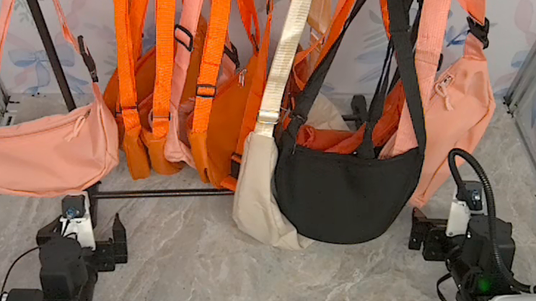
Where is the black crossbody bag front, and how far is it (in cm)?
(323, 195), 96.5 cm
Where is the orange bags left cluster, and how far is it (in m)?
(186, 90), 0.872 m
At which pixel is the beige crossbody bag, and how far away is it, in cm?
(256, 211), 91.8 cm
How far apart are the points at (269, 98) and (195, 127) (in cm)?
12.7
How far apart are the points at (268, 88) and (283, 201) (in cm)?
22.7
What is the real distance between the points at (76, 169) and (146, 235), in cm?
18.5
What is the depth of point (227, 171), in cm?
99.8
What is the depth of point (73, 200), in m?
0.803
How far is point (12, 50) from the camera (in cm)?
116.6
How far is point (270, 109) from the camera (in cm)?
85.2
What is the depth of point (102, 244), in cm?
84.9
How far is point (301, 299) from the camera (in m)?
0.930
